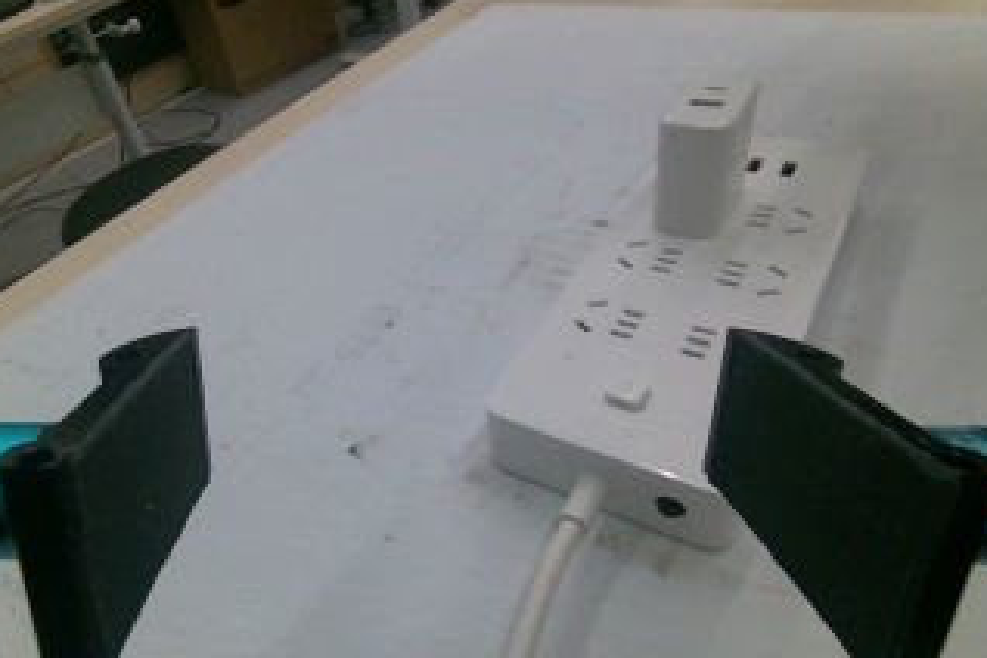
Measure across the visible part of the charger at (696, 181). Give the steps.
Actual span: about 6.0 cm
Edges: (687, 237), (712, 84)
Apparent span = sqrt((712 - 687)^2 + (237 - 84)^2) = 155 px
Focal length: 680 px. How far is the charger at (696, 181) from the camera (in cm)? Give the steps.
Depth = focal length * actual span / apparent span = 680 * 6.0 / 155 = 26.3 cm
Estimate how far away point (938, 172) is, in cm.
32.9
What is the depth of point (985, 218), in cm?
29.9
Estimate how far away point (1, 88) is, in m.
2.052
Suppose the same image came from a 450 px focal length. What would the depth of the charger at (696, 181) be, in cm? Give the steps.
Depth = focal length * actual span / apparent span = 450 * 6.0 / 155 = 17.4 cm
